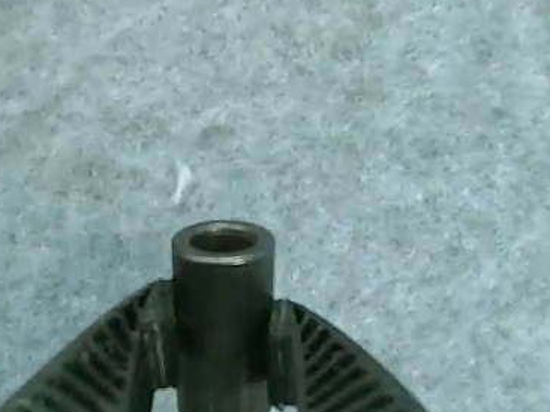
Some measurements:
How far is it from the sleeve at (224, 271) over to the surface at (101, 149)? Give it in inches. about 3.3 inches
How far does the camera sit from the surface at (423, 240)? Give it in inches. about 6.9 inches
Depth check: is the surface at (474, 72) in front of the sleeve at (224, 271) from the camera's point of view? no
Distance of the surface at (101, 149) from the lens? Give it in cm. about 18.3 centimeters
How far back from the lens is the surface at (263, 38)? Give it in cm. about 18.8 centimeters
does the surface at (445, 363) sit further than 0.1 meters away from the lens yes
